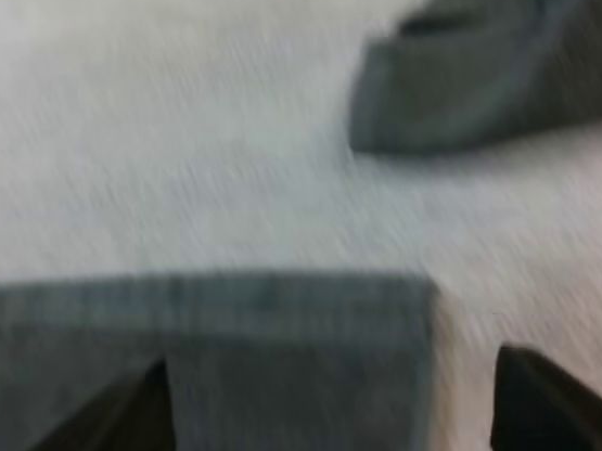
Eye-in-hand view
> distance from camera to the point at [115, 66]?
It's roughly 15.4 inches from the lens.
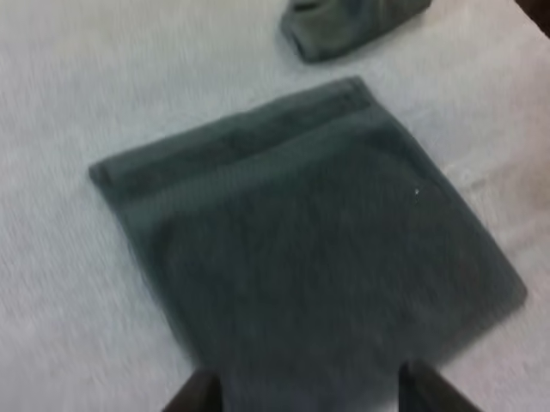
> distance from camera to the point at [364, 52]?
It's roughly 20.0 inches from the lens.
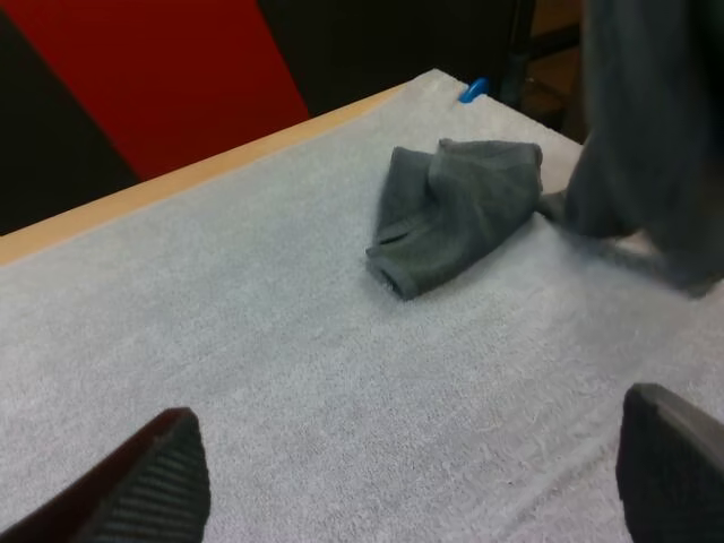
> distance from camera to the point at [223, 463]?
It's roughly 17.1 inches from the lens.
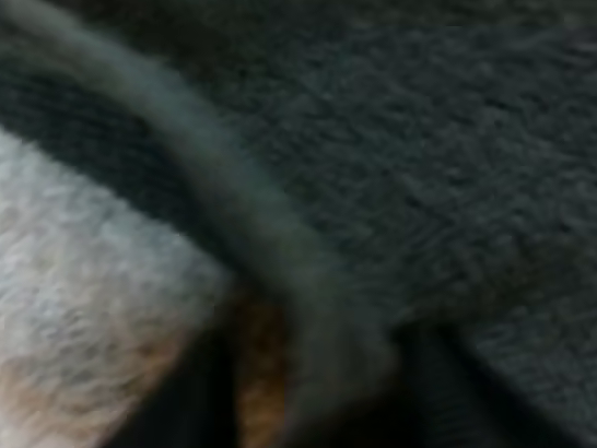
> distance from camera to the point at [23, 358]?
It's roughly 4.8 inches from the lens.
